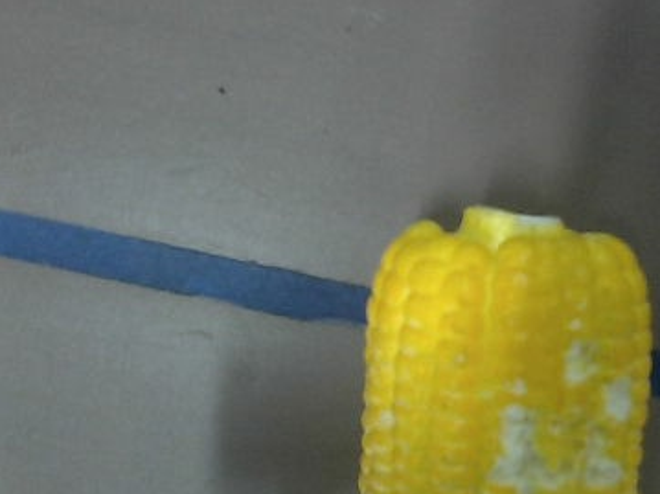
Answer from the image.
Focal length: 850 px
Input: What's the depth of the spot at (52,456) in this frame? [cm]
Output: 19.0 centimetres.
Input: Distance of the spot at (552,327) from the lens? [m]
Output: It's roughly 0.136 metres from the lens.
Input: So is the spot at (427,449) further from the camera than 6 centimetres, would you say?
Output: Yep.
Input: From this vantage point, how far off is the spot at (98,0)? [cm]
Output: 18.2 centimetres, roughly.
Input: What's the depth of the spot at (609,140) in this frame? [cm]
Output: About 17.5 centimetres.
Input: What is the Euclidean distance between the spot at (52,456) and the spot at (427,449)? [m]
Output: Around 0.092 metres, point to point.
